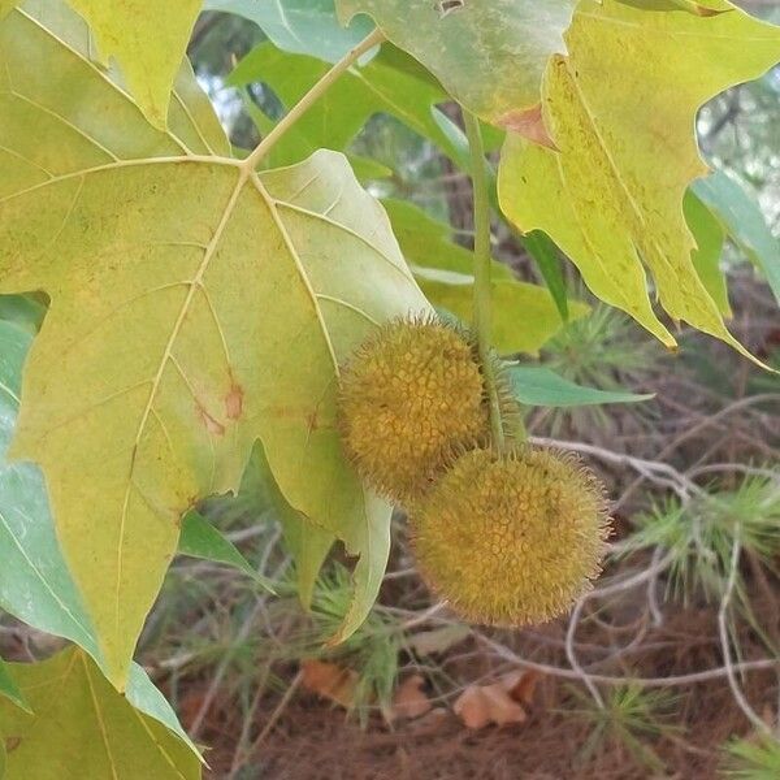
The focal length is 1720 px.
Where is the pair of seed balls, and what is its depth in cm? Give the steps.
Position in the image: (464, 481)
Opposite edges: (368, 341), (566, 609)
Apparent span = sqrt((566 - 368)^2 + (609 - 341)^2) = 333 px
Physical span: about 4.8 cm
Distance from the camera = focal length * physical span / apparent span = 1720 * 4.8 / 333 = 24.8 cm
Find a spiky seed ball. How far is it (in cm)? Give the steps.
Position in the image: (511, 534)
Opposite edges: (417, 560), (605, 511)
Apparent span = sqrt((605 - 417)^2 + (560 - 511)^2) = 194 px
Physical span: about 2.8 cm
Distance from the camera = focal length * physical span / apparent span = 1720 * 2.8 / 194 = 24.8 cm
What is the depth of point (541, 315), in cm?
32.7
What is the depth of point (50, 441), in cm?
23.3
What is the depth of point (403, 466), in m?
0.249
